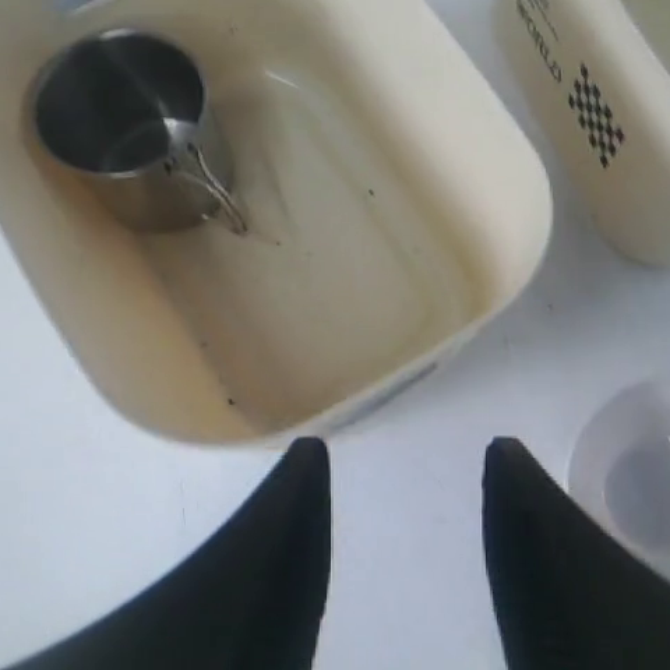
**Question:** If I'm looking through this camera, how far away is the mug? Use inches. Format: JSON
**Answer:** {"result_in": 14.7}

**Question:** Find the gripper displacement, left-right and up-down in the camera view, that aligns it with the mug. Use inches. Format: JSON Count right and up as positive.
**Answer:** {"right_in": -5.9, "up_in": 1.5}

